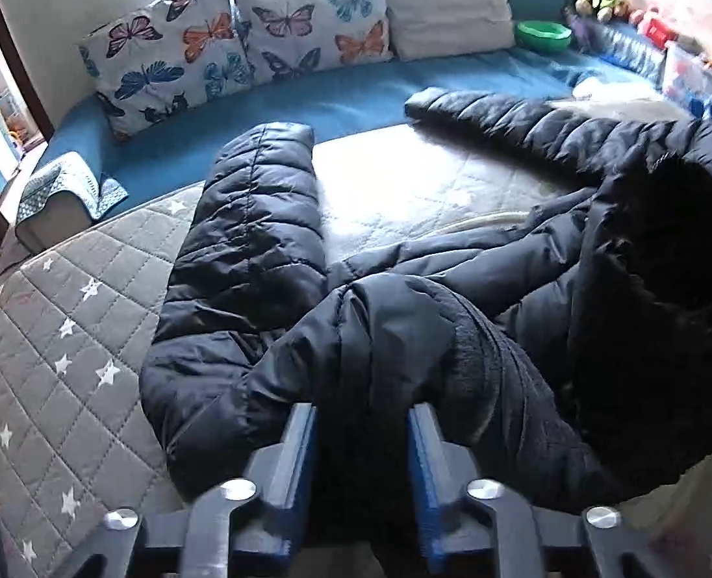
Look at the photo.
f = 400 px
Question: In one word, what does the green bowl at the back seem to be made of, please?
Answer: Plastic

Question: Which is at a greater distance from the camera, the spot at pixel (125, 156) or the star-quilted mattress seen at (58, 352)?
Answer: I'd go with the spot at pixel (125, 156).

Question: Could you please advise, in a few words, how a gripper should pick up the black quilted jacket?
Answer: Pinch a fabric fold and lift gently.

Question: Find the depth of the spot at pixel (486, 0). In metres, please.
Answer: About 1.31 meters.

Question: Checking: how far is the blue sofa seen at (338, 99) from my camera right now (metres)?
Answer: Approximately 1.32 meters.

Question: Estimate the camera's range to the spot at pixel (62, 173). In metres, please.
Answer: Its depth is about 0.90 meters.

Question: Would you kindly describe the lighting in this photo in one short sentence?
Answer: Bright light makes part of the pale surface behind the jacket look washed out.

